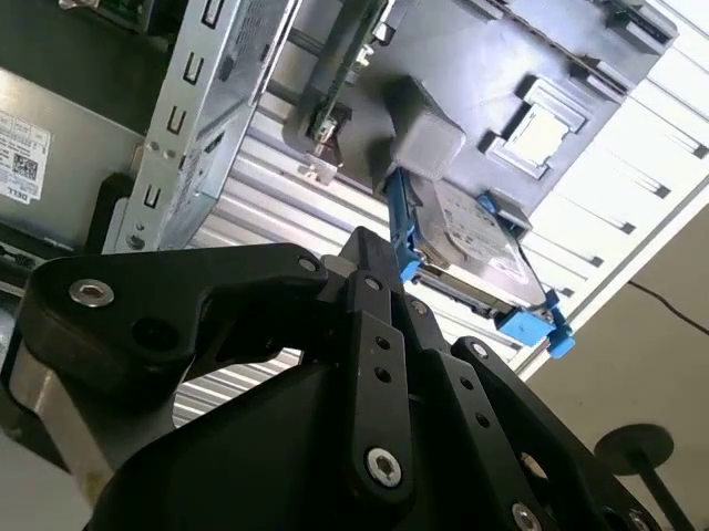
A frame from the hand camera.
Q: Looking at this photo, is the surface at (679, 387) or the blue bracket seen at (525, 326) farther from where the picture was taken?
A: The surface at (679, 387)
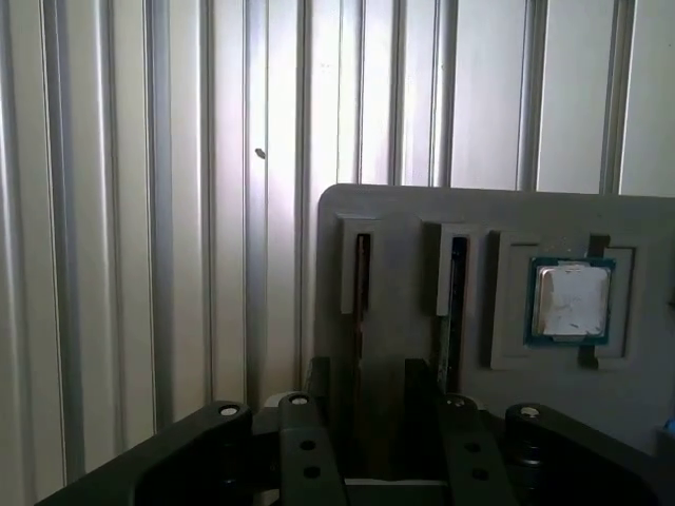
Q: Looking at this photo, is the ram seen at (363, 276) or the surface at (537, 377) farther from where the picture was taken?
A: The surface at (537, 377)
